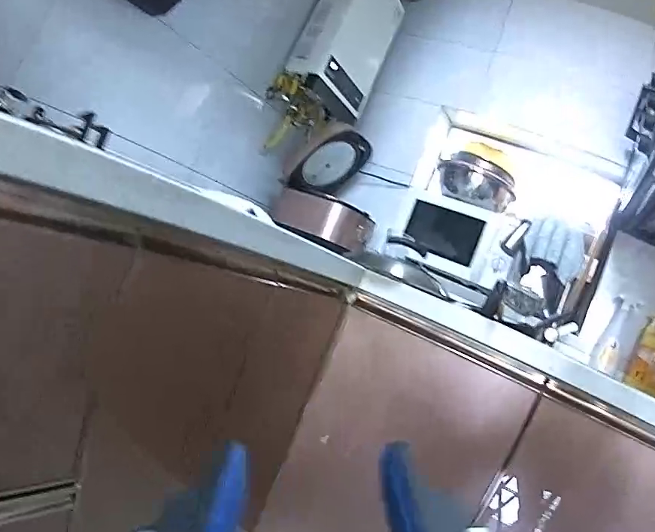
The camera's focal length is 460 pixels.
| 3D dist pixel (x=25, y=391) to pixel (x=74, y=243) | 6 inches |
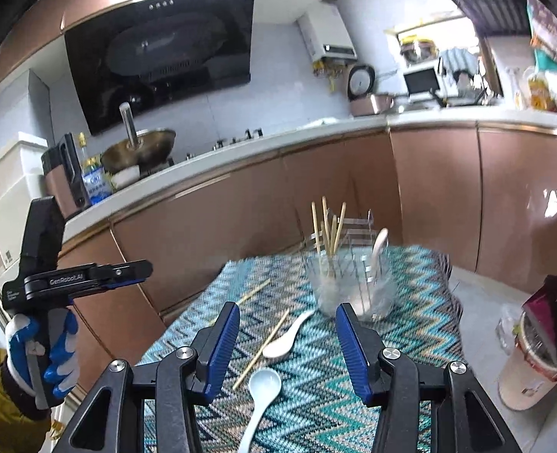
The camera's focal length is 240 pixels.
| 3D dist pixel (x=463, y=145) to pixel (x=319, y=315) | 33 inches |
